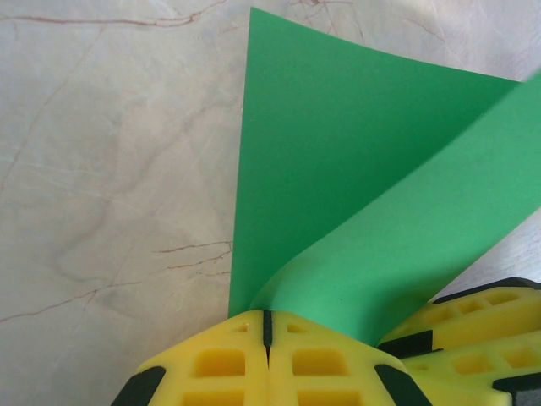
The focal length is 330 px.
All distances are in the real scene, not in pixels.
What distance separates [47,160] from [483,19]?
0.527 ft

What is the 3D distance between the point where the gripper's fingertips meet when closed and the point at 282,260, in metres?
0.020

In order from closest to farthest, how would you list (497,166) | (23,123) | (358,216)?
(23,123) → (358,216) → (497,166)

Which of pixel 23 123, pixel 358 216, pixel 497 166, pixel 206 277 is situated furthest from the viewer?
pixel 497 166

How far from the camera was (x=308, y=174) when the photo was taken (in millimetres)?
94

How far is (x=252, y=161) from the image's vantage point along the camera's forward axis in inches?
3.33

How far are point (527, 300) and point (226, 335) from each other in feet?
0.363

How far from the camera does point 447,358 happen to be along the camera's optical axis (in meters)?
0.101

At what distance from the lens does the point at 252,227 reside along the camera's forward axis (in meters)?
0.088

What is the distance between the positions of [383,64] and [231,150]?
0.059m

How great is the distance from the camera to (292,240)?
0.095m

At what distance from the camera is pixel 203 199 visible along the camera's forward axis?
0.260 feet

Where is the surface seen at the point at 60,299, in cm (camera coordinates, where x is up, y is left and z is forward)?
(-1.9, 4.1, 6.6)

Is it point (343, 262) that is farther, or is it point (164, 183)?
point (343, 262)

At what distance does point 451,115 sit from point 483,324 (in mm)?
77

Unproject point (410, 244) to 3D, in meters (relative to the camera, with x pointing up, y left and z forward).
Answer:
(-0.015, -0.054, 0.124)

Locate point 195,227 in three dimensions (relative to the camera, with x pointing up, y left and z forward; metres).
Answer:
(-0.006, 0.017, 0.079)

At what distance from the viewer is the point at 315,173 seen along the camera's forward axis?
0.312 feet

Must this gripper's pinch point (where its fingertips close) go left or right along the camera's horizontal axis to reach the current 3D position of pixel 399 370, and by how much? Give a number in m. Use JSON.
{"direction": "right", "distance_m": 0.024}

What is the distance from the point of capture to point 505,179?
146 millimetres

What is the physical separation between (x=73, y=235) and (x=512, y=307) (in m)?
0.140

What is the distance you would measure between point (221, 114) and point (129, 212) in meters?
0.030

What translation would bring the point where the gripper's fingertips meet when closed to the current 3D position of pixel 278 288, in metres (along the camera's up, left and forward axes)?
(0.011, -0.003, 0.002)

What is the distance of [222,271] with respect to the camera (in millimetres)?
85

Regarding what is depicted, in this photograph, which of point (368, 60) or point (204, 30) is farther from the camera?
point (368, 60)

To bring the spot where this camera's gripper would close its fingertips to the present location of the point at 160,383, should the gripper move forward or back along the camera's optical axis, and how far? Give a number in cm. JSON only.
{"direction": "back", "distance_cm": 3.6}

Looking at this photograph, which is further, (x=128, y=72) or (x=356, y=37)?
(x=356, y=37)
